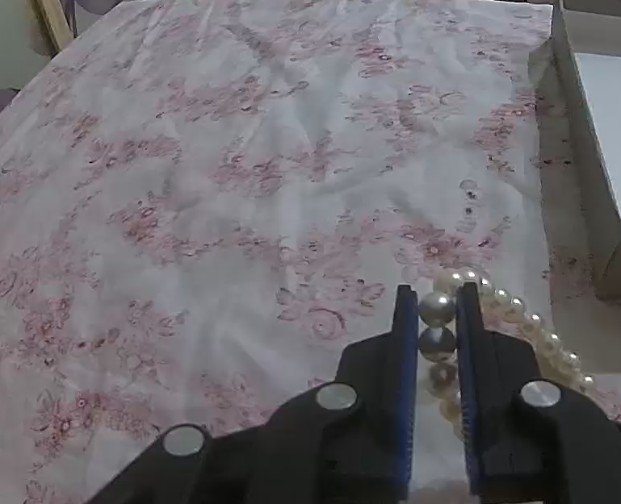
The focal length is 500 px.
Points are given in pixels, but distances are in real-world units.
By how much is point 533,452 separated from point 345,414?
29 millimetres

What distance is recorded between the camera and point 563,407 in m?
0.066

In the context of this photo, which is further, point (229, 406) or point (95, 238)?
point (95, 238)

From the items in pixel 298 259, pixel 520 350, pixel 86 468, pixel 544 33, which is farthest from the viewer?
pixel 544 33

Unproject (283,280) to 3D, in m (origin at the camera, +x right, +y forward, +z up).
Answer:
(-0.011, 0.195, -0.011)

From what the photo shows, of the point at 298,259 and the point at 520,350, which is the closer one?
the point at 520,350

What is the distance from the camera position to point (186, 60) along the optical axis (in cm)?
31.6

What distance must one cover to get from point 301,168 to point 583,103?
132 mm

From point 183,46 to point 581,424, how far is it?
346 mm

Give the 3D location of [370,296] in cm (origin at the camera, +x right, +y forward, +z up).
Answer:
(2.2, 18.3, -1.6)

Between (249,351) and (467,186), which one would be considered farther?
(467,186)

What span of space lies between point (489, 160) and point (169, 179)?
0.514 feet

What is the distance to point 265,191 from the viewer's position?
0.741ft

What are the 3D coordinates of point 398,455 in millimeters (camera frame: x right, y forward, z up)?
(11, 67, -30)

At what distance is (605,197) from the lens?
0.155 meters

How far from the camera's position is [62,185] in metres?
0.256

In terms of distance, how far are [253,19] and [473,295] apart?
30.3cm

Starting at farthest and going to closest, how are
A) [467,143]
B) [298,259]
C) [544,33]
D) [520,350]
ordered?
[544,33] > [467,143] > [298,259] > [520,350]

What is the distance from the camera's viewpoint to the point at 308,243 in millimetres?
204

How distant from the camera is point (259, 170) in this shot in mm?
235

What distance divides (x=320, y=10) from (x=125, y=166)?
0.184m

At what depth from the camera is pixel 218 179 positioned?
23.6 cm

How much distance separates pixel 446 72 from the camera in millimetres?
262
